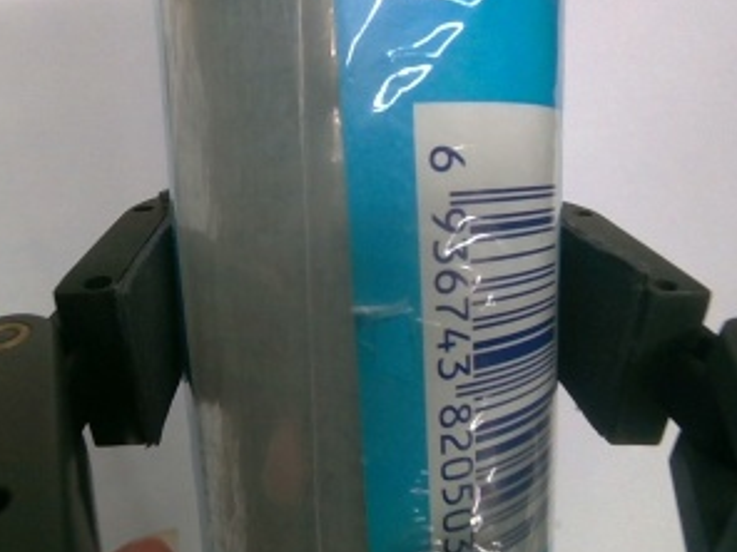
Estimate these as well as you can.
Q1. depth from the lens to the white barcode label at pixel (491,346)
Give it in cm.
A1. 7.6 cm

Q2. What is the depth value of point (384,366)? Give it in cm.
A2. 7.2 cm

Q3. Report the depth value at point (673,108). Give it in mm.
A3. 281 mm

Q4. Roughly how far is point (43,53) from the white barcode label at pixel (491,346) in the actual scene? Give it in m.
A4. 0.172 m

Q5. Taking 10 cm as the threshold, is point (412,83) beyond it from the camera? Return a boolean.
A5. false

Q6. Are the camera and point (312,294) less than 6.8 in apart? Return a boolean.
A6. true

